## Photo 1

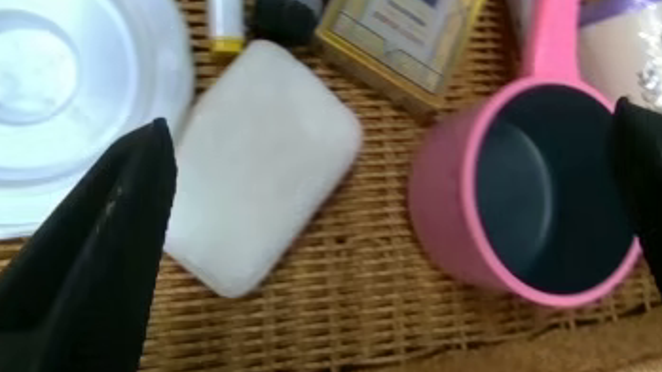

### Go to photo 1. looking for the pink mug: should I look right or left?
right

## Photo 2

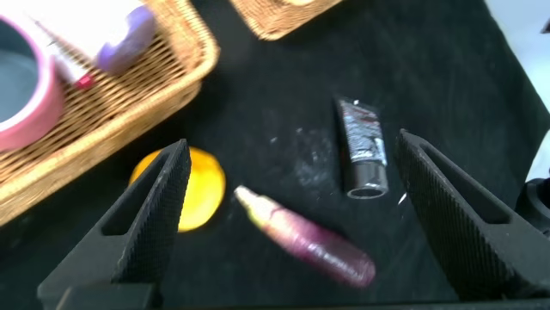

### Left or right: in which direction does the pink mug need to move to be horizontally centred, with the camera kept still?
right

